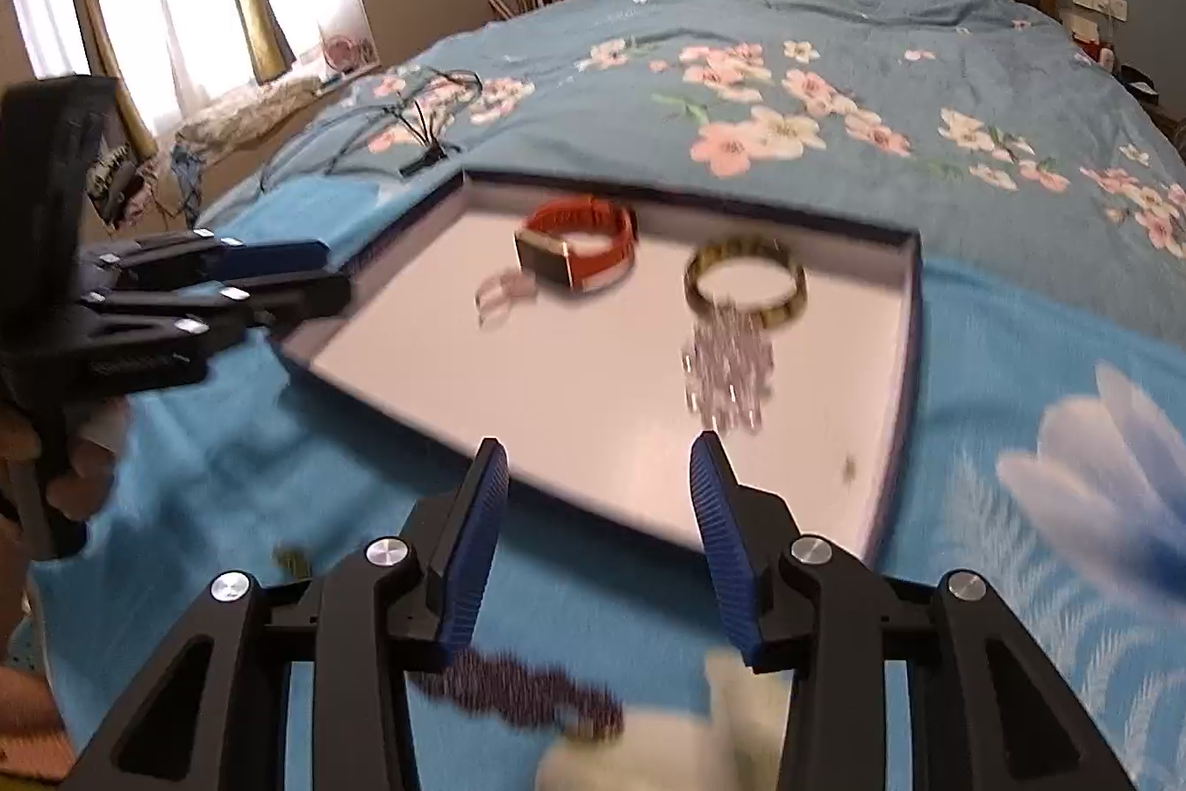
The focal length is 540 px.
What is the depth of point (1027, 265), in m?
0.35
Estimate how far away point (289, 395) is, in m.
0.27
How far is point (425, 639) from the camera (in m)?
0.06
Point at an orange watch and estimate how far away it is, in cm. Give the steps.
Location: (546, 255)
Edge pixels: (516, 244), (634, 244)
Size in pixels = 634 - 516 = 118 px
Physical size ~ 6.5 cm
Depth = focal length * physical size / size in pixels = 540 * 6.5 / 118 = 29.7 cm
